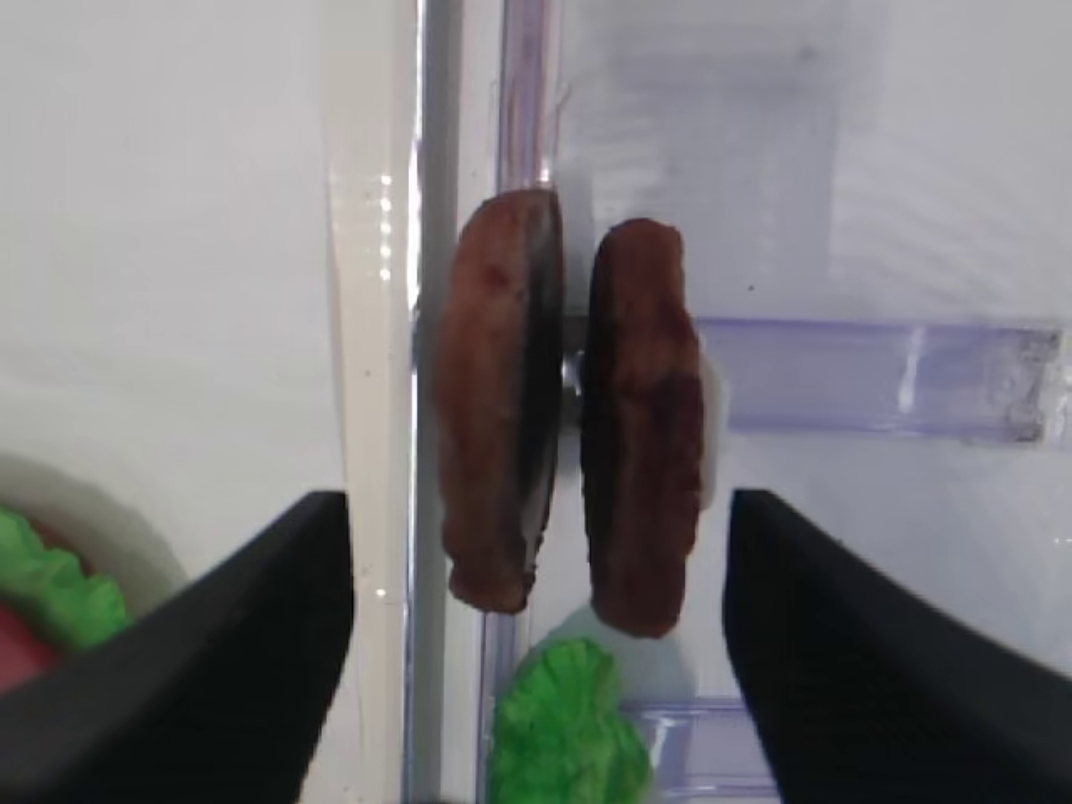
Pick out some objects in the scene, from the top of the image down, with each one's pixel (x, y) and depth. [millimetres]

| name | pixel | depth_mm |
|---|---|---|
| clear plastic container | [717, 121] | 224 |
| green leafy vegetable | [71, 610] | 225 |
| red radish | [24, 657] | 219 |
| green leafy vegetable | [561, 736] | 247 |

